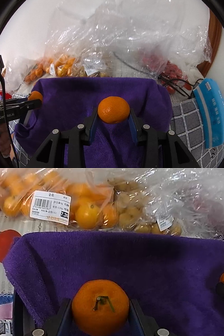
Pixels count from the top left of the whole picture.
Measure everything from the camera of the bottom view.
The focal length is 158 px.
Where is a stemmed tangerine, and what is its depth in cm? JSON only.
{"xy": [99, 307], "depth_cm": 9.2}
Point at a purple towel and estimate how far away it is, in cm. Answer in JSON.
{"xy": [128, 259], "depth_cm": 17.8}
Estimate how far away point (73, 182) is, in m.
0.183
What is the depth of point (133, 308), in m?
0.096
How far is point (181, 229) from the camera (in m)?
0.216
